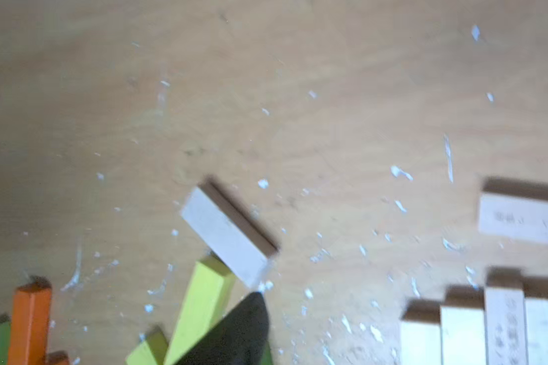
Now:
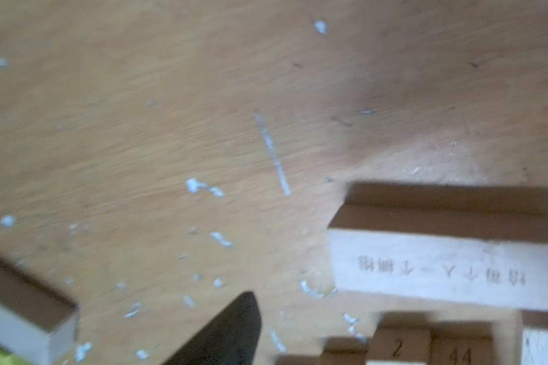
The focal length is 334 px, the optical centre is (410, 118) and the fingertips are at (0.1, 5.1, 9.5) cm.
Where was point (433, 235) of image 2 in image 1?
[538, 200]
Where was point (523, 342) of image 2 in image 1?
out of view
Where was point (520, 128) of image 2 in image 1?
out of view
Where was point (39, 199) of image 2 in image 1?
[292, 171]
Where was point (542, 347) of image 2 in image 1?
out of view
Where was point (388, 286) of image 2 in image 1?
[510, 232]
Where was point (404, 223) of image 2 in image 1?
[521, 195]
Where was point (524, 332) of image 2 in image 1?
out of view
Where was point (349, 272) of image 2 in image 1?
[488, 220]
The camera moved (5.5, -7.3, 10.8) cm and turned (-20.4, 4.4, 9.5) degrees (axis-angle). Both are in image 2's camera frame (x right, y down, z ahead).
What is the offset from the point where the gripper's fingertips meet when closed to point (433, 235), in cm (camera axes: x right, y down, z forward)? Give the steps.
In image 1: (538, 200)
Lens distortion: small
With the camera's turn undone = (538, 200) rotated by (20.4, -4.4, -9.5) degrees = (509, 60)
Shift in y = 60 - 235 = -175 px
Pixels from centre = 60 - 118 = -58 px
Depth = (focal length * move down - pixels from centre * move ahead) / shift = (334 * (-7.3) - (-58) * 10.8) / (-175) = (-2438.2 - (-626.4)) / (-175) = -1811.8 / (-175) = 10.4 cm
Right of the camera ~ 0.7 cm
Down from the camera ~ 3.4 cm
Offset = (right, down, depth) - fingertips = (0.7, 3.4, 10.4) - (0.1, 5.1, 9.5) = (0.6, -1.7, 0.9) cm
Would closing now pinch that exact spot? maybe
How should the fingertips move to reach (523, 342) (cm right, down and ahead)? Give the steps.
In image 1: out of view, so can't triangulate
Depth ~ 11.1 cm
Right of the camera ~ 3.8 cm
Down from the camera ~ 6.9 cm
Offset = (right, down, depth) - fingertips = (3.8, 6.9, 11.1) - (0.1, 5.1, 9.5) = (3.7, 1.8, 1.6) cm
Would closing now pinch that exact spot? no
